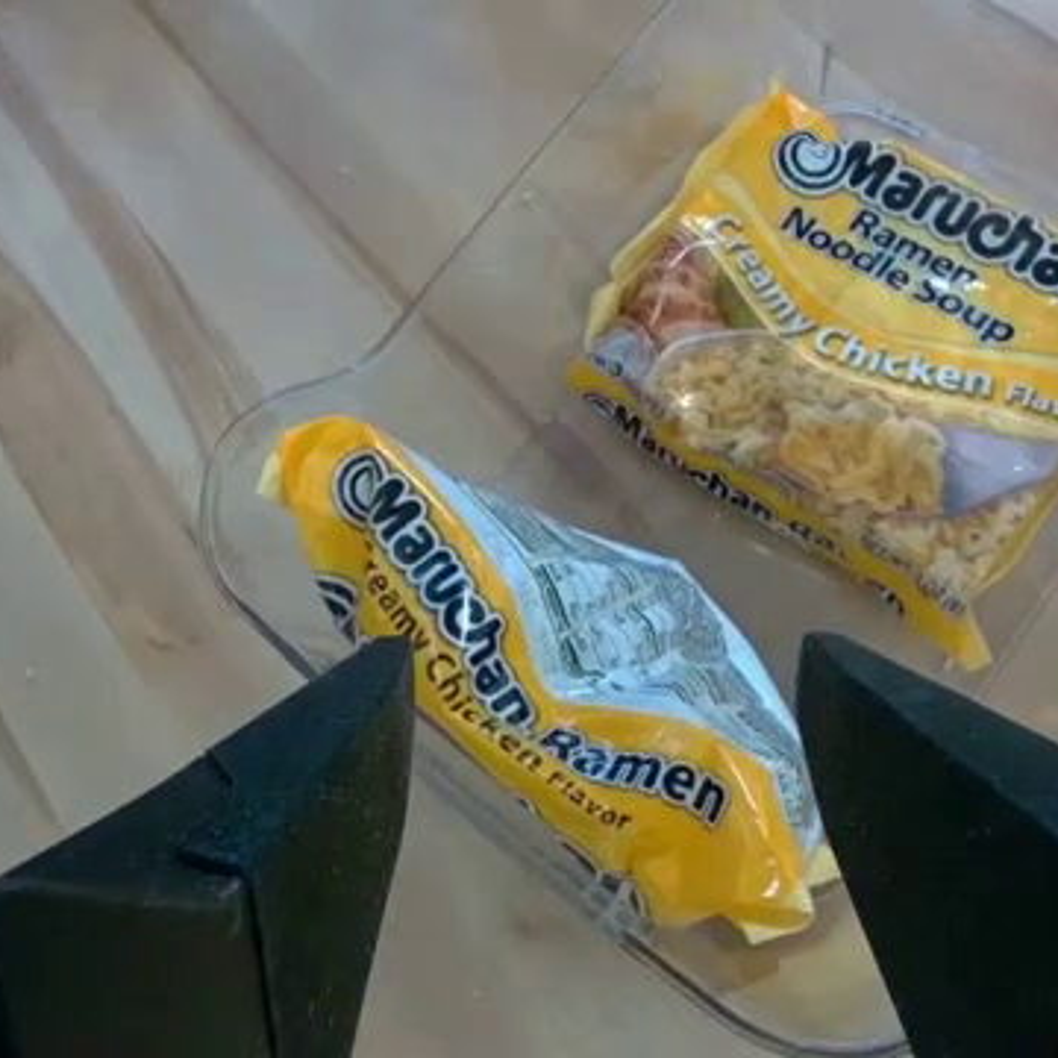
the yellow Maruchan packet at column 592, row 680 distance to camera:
18.4 centimeters
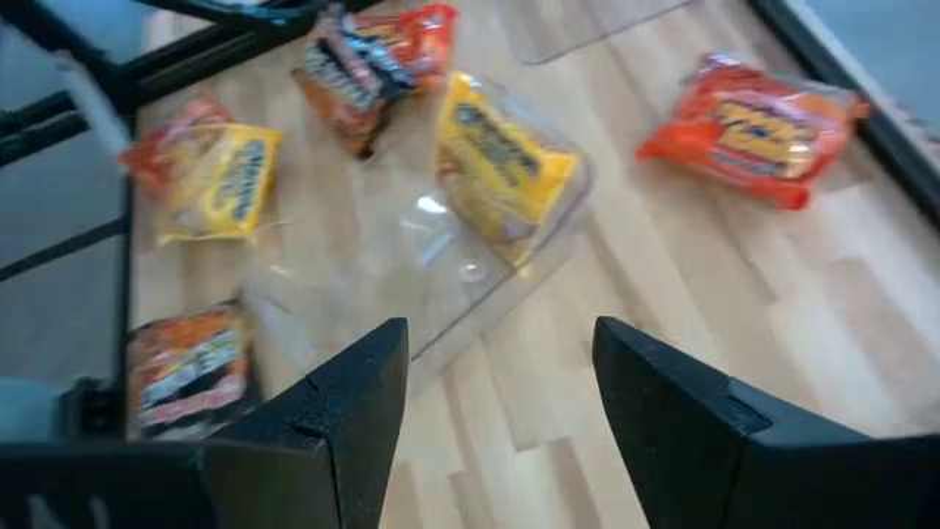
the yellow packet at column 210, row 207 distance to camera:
48.8 centimeters
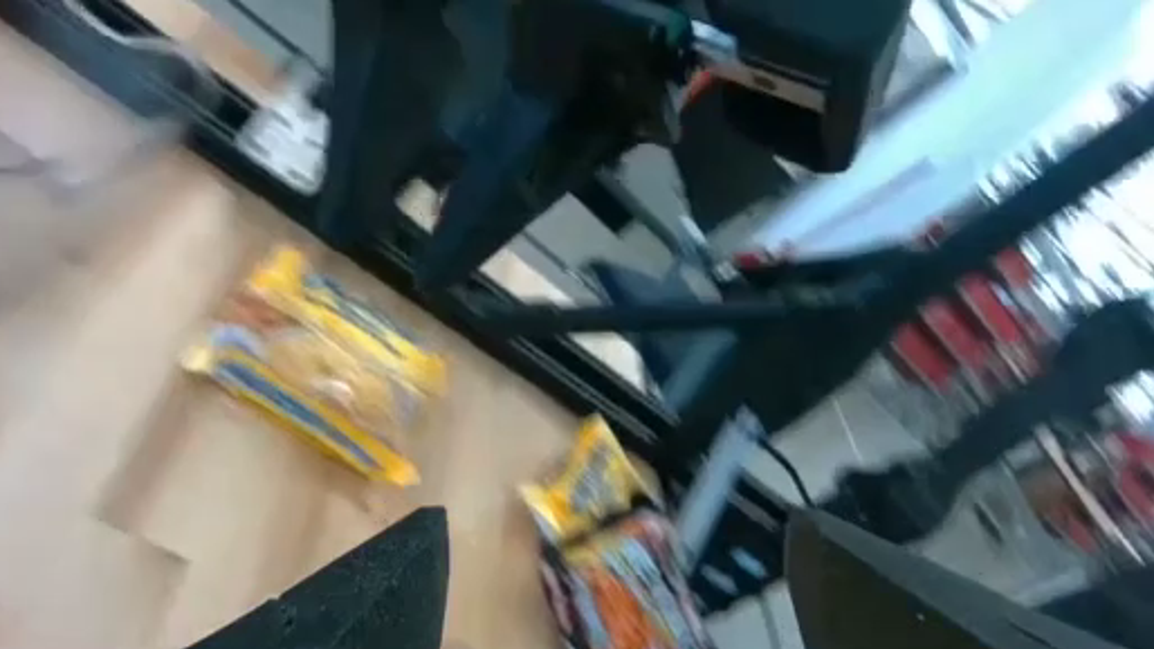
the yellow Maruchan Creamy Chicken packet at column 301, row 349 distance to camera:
39.8 centimeters
